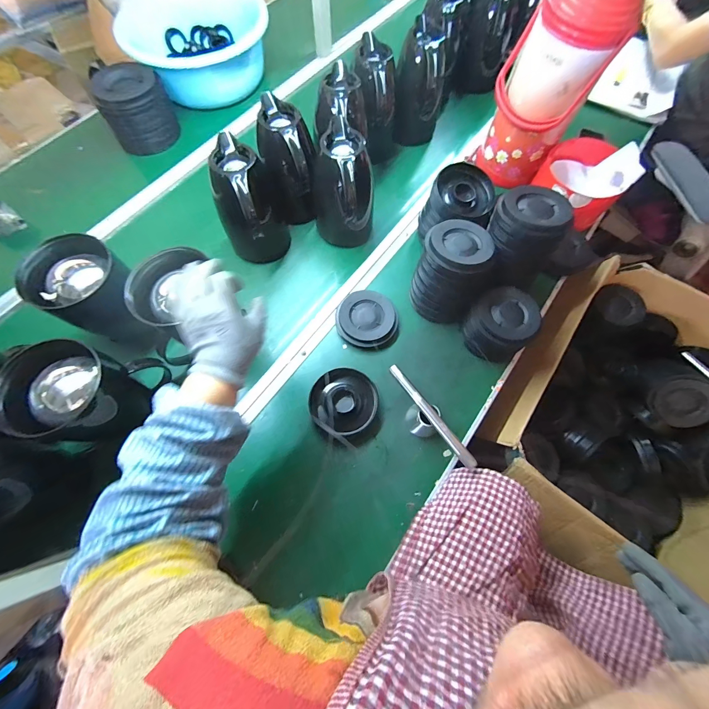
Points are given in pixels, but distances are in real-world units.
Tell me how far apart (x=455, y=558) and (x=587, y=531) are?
311mm

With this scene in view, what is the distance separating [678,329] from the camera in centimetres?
82.5

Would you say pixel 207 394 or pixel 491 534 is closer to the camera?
pixel 207 394

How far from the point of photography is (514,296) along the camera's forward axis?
57.4cm

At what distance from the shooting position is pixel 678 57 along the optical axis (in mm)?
854

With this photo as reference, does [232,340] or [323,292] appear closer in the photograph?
[232,340]

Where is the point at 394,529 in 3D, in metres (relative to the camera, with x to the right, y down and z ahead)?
(0.067, 0.289, 0.511)

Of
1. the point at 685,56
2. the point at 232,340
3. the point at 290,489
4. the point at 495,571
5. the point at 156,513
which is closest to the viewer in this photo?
the point at 156,513

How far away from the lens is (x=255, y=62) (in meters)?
0.857

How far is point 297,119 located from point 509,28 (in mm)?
677

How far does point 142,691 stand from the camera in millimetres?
164

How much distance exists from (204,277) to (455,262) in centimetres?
38.3

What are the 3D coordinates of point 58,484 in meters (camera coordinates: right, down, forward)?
(-0.487, 0.213, 0.509)

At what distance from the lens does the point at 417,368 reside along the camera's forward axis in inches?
23.57

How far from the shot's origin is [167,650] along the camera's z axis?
0.182 metres

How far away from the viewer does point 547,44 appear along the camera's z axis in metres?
0.534

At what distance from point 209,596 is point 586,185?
963 mm

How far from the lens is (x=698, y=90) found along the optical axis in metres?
0.866

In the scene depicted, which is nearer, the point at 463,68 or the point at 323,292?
the point at 323,292

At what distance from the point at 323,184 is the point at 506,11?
2.233 feet

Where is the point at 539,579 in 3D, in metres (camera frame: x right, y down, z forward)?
(0.319, 0.389, 0.535)

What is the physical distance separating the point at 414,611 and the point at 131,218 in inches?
35.97

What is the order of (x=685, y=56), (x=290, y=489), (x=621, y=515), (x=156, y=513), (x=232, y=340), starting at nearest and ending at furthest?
(x=156, y=513) → (x=232, y=340) → (x=290, y=489) → (x=621, y=515) → (x=685, y=56)
